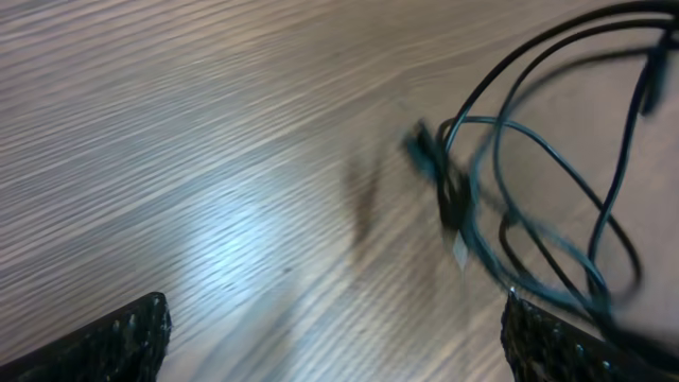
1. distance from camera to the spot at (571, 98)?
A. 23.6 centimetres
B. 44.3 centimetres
B. 44.3 centimetres
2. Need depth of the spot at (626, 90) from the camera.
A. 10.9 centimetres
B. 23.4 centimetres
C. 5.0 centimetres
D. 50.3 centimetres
D. 50.3 centimetres
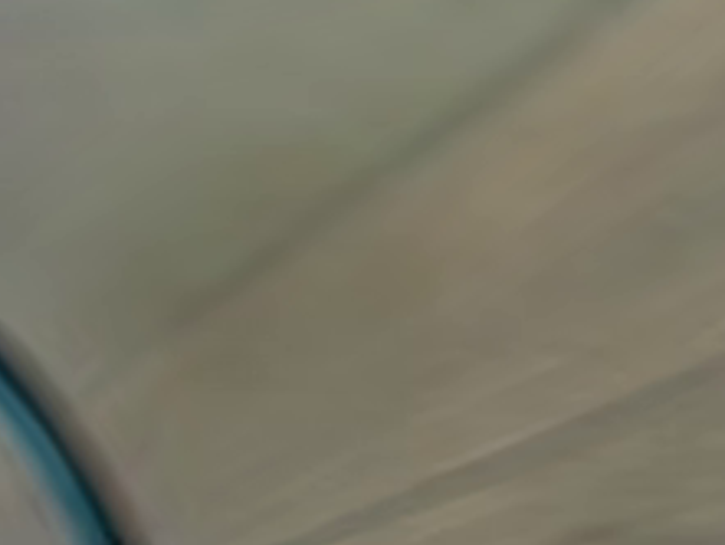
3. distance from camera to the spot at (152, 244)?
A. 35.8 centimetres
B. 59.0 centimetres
B. 59.0 centimetres
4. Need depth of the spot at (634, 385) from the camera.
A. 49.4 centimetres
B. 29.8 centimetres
B. 29.8 centimetres
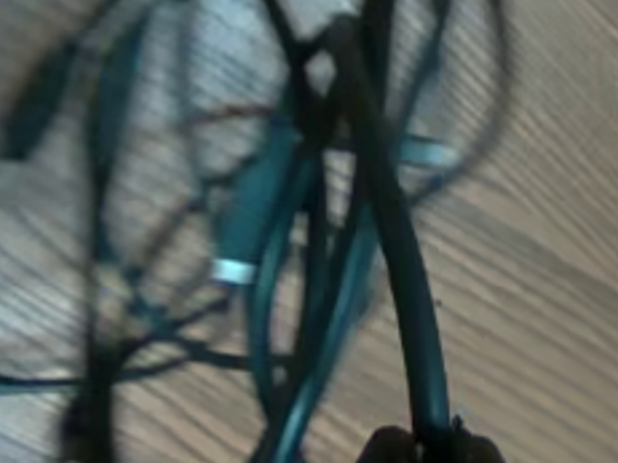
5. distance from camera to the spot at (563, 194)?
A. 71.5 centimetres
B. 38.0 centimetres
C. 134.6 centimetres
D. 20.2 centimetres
B. 38.0 centimetres
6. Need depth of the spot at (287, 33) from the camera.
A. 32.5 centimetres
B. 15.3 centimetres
A. 32.5 centimetres
